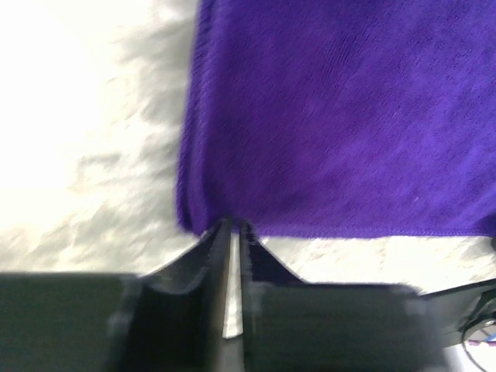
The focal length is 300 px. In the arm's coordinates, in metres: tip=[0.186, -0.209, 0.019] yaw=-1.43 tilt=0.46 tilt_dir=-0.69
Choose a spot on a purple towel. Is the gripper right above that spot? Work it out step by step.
Purple towel: pixel (342, 115)
Going straight down, the gripper lands at: (229, 213)
Gap right in the picture ≈ 0.054 m
Gap up in the picture ≈ 0.048 m
Picture right, in the arm's axes = (cos(yaw), sin(yaw)) = (cos(-1.43), sin(-1.43)) = (0.140, -0.990)
Picture up, in the arm's axes = (-sin(yaw), cos(yaw)) = (0.990, 0.140)
Move = gap right · picture right + gap up · picture up = 0.054 · (0.140, -0.990) + 0.048 · (0.990, 0.140) = (0.055, -0.047) m
New position = tip + move = (0.186, -0.209) + (0.055, -0.047) = (0.241, -0.256) m
Length of the move = √(0.055² + (-0.047)²) = 0.072 m
Lined up (within 0.02 m)? 0.072 ≥ 0.02, so no
